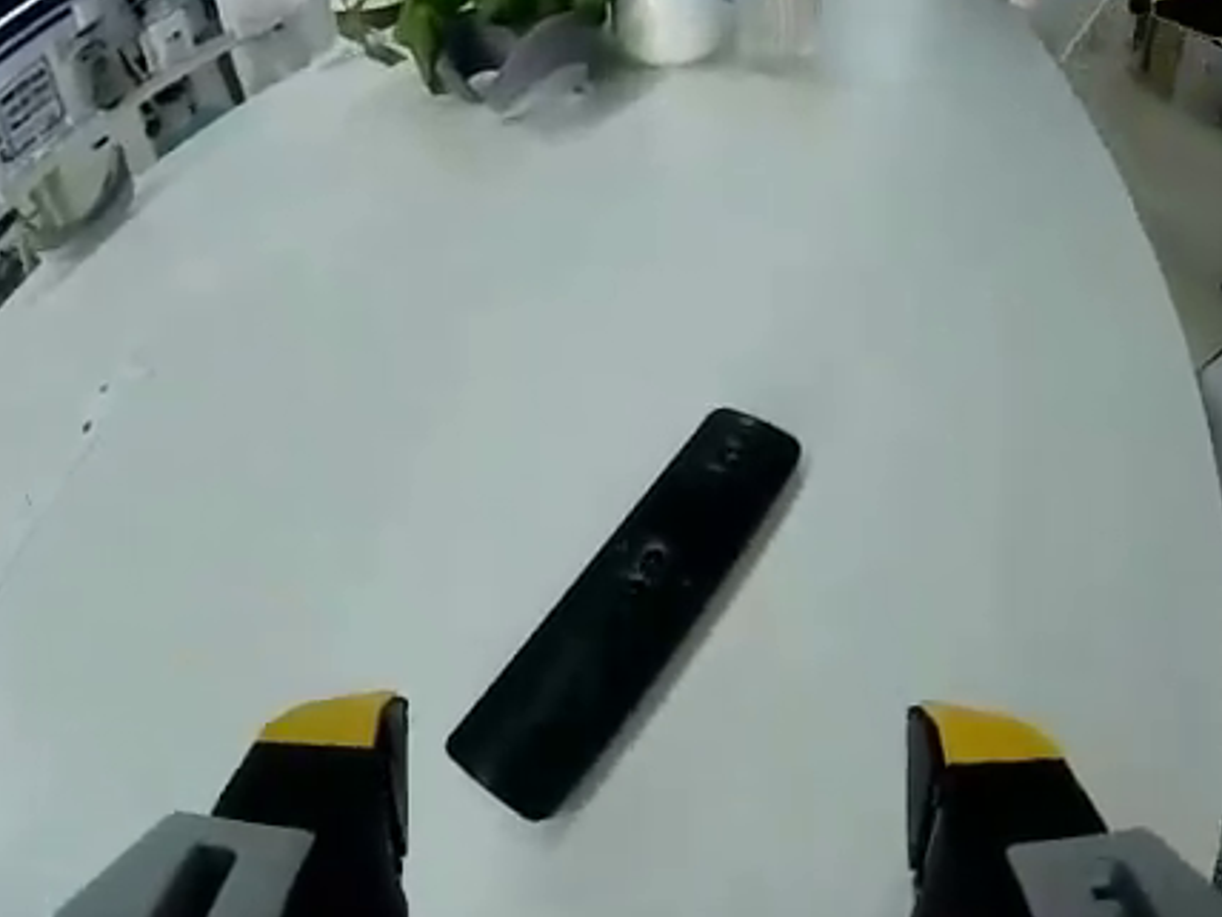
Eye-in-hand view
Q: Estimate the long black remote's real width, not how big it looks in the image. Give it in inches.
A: 1.5
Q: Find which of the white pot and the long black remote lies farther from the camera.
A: white pot
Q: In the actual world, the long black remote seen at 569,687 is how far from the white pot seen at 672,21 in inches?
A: 21.4
